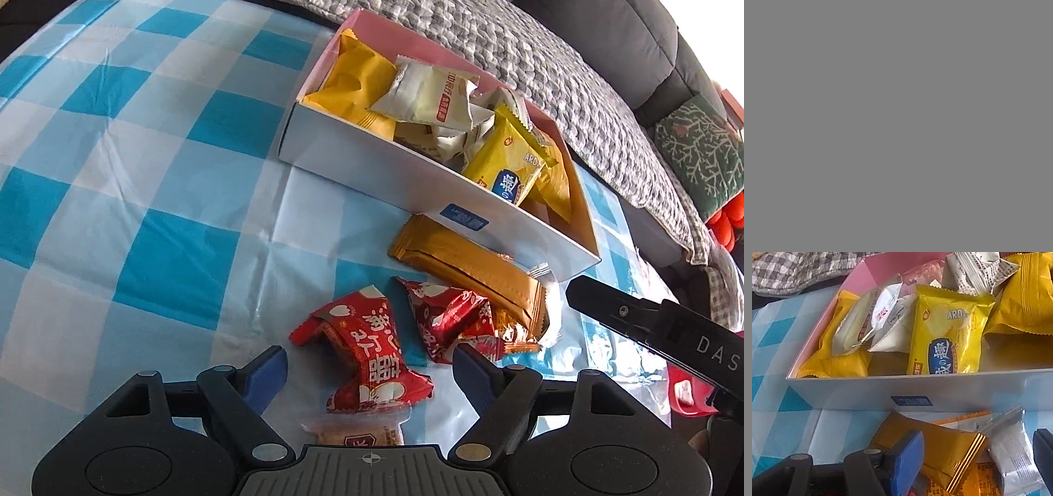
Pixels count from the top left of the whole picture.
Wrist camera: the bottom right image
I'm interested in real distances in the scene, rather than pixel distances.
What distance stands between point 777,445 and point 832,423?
2.89 inches

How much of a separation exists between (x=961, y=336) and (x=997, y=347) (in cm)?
5.1

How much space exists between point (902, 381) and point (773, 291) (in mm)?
416

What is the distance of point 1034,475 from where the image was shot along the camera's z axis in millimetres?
180

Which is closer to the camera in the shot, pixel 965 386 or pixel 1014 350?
pixel 965 386

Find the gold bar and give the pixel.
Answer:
(935,448)

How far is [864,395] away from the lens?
270mm

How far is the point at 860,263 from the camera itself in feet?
1.31

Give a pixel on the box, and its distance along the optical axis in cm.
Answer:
[979, 391], 21.9 cm

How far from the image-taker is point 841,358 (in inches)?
11.59

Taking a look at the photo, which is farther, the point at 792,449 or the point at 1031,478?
the point at 792,449

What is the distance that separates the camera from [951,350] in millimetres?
239

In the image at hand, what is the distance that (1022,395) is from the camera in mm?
209

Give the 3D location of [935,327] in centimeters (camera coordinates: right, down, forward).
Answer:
(2.5, -3.5, 24.5)

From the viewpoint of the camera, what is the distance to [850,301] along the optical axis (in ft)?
1.10

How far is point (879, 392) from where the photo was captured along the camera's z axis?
10.18 inches

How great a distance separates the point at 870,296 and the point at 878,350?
2.16 inches

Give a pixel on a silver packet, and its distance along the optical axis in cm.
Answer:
(1015, 459), 18.4 cm

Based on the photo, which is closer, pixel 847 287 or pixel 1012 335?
pixel 1012 335

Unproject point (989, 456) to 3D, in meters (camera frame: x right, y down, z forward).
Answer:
(0.053, 0.052, 0.197)
